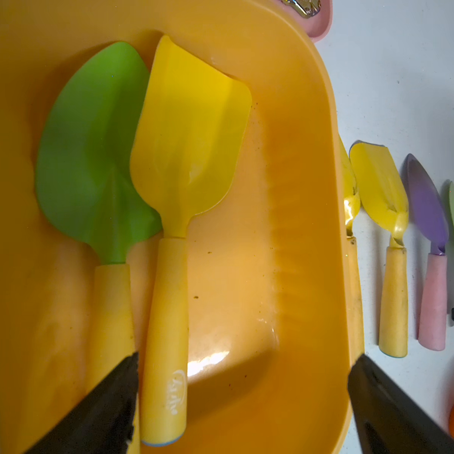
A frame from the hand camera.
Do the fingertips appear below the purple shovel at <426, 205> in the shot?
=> Yes.
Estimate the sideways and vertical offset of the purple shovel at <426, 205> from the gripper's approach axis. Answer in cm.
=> 19.7 cm right / 2.3 cm down.
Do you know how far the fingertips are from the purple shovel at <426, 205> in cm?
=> 27.7 cm.
